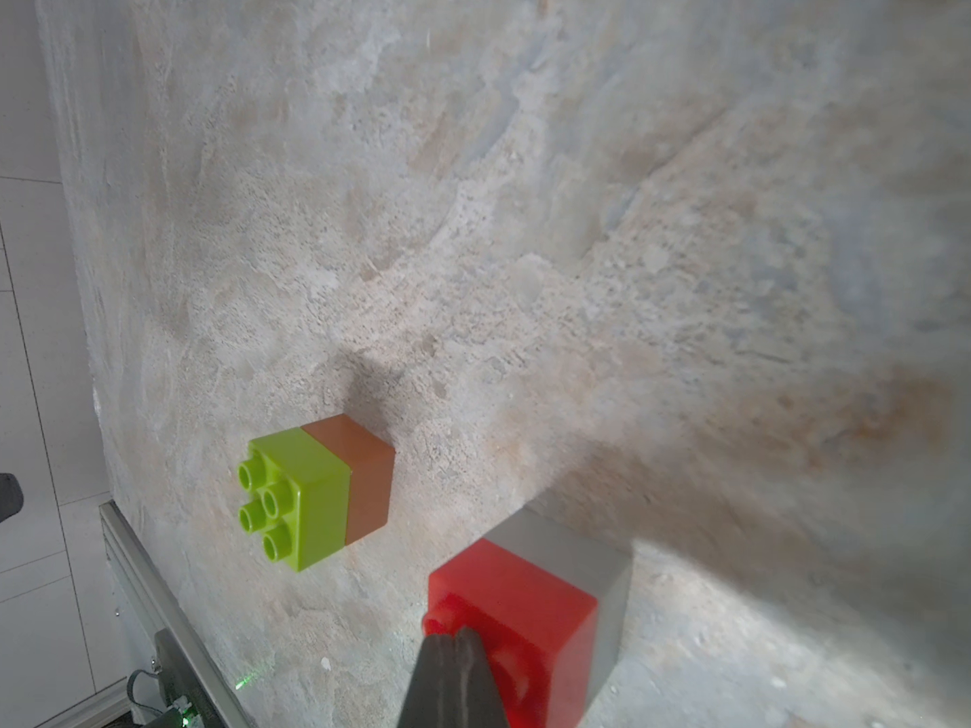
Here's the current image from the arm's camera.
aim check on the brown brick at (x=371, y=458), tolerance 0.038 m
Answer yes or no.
Yes.
